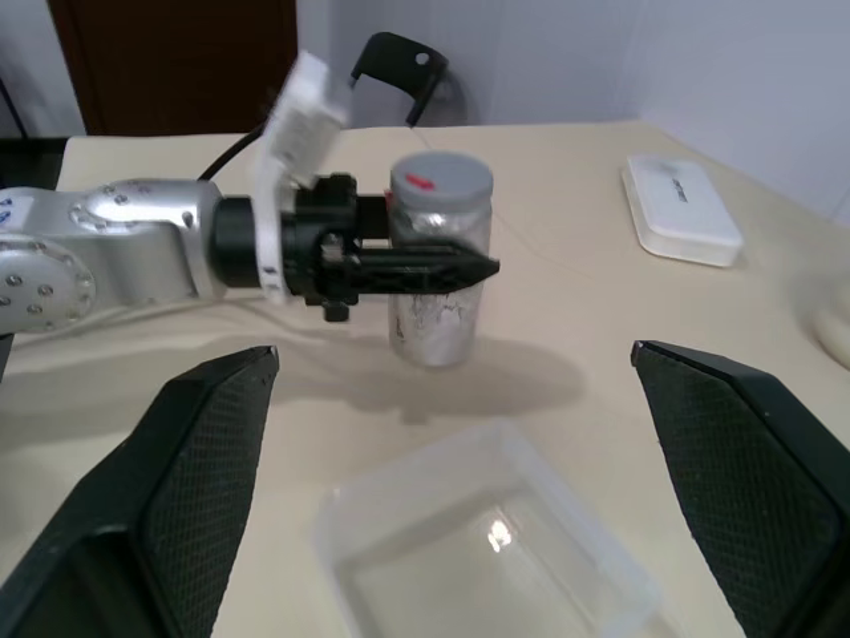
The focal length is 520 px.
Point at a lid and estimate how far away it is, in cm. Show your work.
Pixel: (434, 180)
Edges: (391, 181), (492, 181)
Span in the image = 492 - 391 = 101 px
Actual span ≈ 4.9 cm
Distance from the camera = focal length × actual span / span in the image = 520 × 4.9 / 101 = 25.2 cm
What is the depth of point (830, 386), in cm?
37.3
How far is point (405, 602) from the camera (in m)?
0.233
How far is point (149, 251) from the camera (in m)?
0.236
